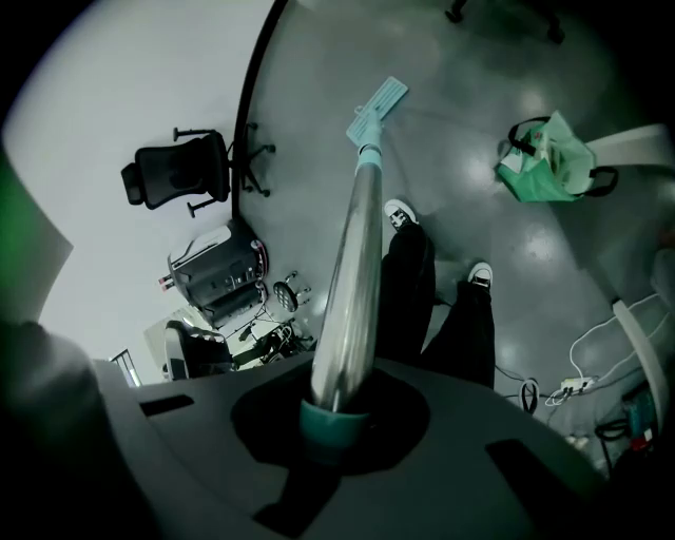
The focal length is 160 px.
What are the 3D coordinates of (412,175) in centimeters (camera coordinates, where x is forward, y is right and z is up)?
(58.7, 31.8, 40.2)

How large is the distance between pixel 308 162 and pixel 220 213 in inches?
57.07

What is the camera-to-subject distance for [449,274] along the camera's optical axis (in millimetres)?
659

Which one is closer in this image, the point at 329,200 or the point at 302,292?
the point at 329,200

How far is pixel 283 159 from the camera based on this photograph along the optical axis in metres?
1.00

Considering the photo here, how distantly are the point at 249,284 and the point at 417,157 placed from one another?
8.386 feet

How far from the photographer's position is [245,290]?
224.4cm

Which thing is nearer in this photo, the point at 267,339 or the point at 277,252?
the point at 277,252

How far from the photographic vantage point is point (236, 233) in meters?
1.70

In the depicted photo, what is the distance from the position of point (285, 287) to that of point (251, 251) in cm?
65.8

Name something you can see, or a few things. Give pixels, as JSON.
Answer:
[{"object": "green bag", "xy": [543, 157]}, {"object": "mop handle", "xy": [353, 263]}]

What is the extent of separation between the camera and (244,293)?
223.2cm

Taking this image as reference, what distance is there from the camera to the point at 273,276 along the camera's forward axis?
1.97m

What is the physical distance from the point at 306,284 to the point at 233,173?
146.3cm

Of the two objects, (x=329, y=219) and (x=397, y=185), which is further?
(x=329, y=219)

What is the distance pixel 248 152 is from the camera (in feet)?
3.95

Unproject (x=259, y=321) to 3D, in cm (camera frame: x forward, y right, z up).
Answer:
(256.7, -136.3, -89.3)

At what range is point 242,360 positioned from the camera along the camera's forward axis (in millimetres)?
1711
